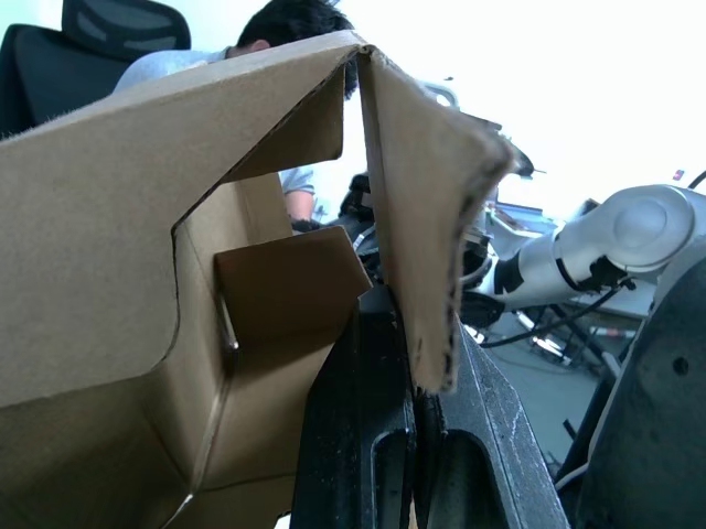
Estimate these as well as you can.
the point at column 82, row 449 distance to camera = 3.0 inches
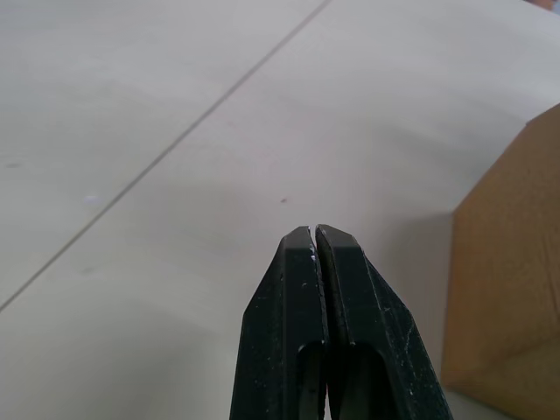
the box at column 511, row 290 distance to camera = 4.5 inches
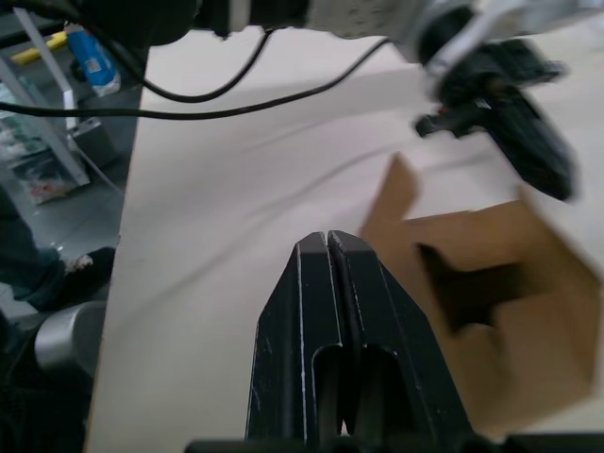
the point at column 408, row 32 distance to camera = 9.4 inches
